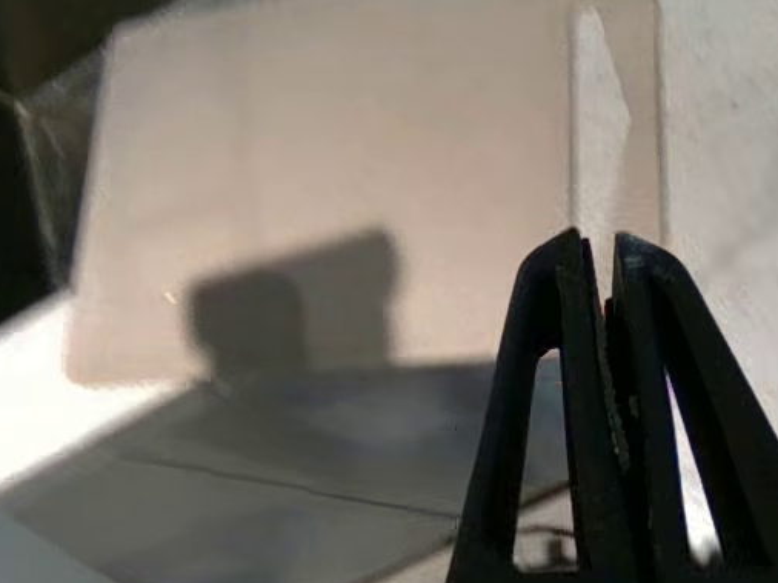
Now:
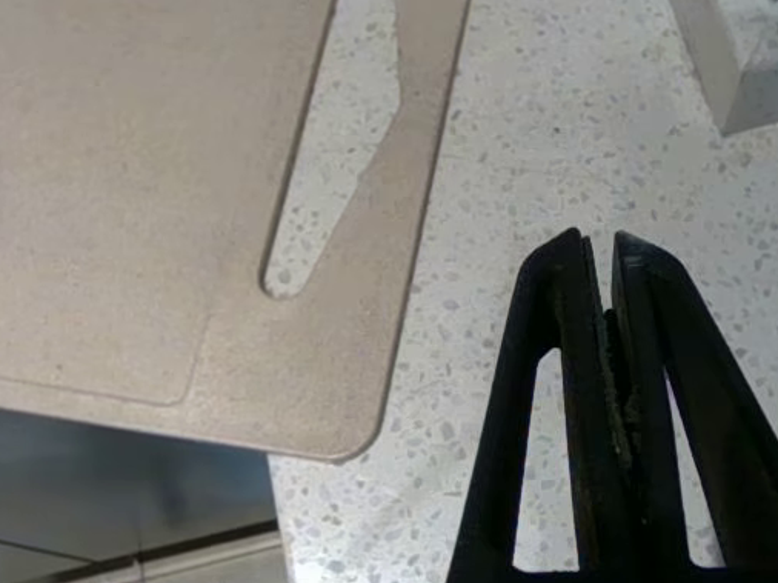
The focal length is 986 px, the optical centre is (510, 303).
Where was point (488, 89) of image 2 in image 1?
[684, 94]
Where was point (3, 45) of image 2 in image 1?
[384, 152]
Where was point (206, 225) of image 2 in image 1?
[533, 227]
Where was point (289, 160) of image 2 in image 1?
[572, 174]
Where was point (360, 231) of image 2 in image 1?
[626, 206]
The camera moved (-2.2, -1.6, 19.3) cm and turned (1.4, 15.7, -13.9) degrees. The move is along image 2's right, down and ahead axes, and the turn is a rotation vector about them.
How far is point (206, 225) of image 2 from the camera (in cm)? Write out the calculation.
Same point in image 1: (533, 227)
Lens distortion: small
Corrected for the turn = (533, 227) rotated by (-1.4, -15.7, 13.9) degrees = (276, 224)
Shift in x = 276 − 206 = 70 px
Pixels from centre = 276 − 510 = -234 px
Depth = (focal length × move right − pixels from centre × move ahead) / shift = (986 × (-2.2) − (-234) × 19.3) / 70 = (-2169.2 − (-4516.2)) / 70 = 2347 / 70 = 33.5 cm
